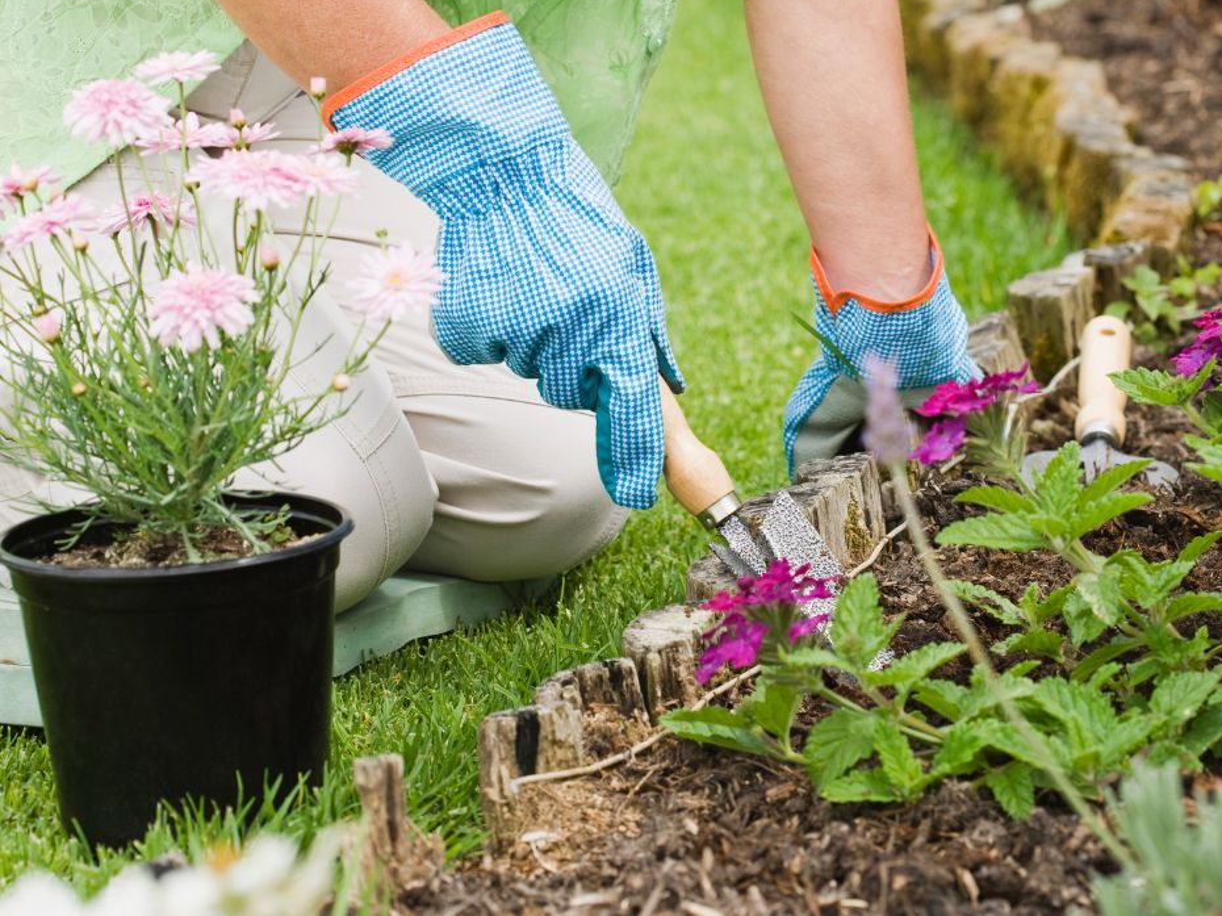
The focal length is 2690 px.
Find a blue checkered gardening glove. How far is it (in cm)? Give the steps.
Position in the image: (527, 239)
Edge pixels: (418, 50), (655, 500)
Apparent span = √((655 - 418)² + (500 - 50)²) = 509 px
Actual span ≈ 22.0 cm
Depth = focal length · actual span / apparent span = 2690 · 22.0 / 509 = 116.3 cm
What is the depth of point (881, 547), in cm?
131.1
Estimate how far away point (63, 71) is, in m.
1.338
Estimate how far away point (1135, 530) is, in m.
1.345
